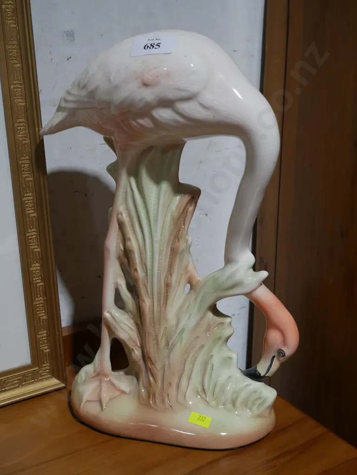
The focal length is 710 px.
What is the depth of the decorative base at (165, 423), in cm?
76.7
